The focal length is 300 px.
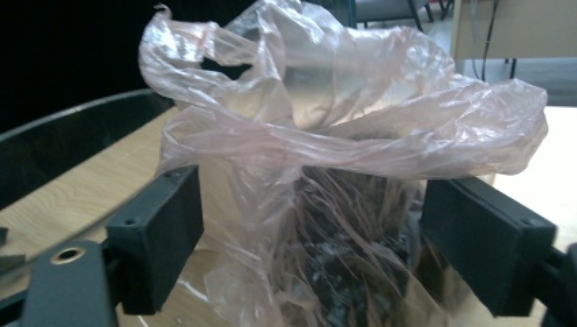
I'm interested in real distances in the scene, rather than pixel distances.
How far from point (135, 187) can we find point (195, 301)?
9.00 inches

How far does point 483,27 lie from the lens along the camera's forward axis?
121.7 cm

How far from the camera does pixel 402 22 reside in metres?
3.004

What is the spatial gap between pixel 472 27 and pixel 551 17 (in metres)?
0.249

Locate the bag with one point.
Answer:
[340,123]

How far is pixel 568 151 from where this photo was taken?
0.971 feet

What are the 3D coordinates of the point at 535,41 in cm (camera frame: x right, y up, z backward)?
(98.3, 48.2, -116.6)

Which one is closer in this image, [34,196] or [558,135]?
[558,135]

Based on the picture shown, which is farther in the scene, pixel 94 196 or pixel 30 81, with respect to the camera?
pixel 30 81

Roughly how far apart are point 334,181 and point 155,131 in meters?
0.507

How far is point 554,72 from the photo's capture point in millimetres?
1717

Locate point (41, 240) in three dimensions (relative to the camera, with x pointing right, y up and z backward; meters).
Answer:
(-0.297, -0.093, -0.354)

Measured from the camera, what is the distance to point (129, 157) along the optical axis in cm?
48.8

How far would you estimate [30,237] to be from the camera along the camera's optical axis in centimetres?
36.4

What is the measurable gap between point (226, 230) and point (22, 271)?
12.20 inches

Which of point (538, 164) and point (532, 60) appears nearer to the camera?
point (538, 164)

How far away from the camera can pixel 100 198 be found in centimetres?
40.3

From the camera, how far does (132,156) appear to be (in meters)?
0.489
